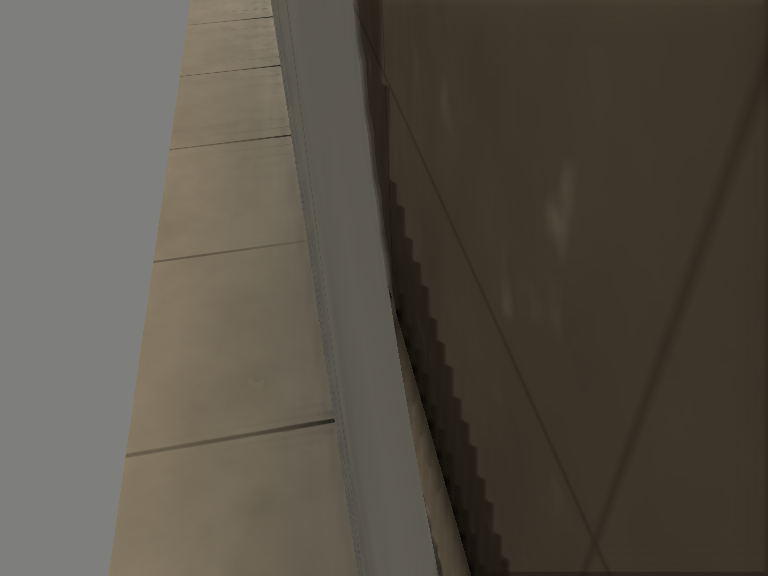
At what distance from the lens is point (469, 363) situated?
37.0 cm

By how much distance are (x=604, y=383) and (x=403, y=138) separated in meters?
0.319

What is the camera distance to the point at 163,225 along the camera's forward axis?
2.942 ft

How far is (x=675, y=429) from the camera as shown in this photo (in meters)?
0.158

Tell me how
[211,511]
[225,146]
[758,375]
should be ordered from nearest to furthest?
[758,375]
[211,511]
[225,146]

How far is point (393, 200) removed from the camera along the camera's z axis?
574 millimetres

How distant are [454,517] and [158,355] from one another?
38.3 cm

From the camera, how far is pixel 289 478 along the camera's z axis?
1.927ft

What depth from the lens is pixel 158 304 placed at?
2.537 feet

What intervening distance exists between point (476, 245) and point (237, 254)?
57.5 cm

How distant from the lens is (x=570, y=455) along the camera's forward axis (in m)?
0.232

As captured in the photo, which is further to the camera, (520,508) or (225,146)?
(225,146)

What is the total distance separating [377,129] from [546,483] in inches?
16.59

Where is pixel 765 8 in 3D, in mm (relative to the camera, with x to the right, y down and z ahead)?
(65, -47, 109)

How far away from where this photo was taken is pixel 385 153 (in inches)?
22.85

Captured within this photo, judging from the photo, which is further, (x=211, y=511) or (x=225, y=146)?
(x=225, y=146)

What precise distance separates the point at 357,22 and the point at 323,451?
419 mm

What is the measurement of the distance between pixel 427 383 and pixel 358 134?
52.2 cm

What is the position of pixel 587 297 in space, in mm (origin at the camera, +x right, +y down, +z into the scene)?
(62, 3, 197)

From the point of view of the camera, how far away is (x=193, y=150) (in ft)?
3.458

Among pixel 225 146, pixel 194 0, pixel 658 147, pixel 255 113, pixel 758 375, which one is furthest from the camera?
pixel 194 0

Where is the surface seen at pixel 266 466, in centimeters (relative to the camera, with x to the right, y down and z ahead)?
(-10.9, 16.5, 59.8)

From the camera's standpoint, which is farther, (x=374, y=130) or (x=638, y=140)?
(x=374, y=130)
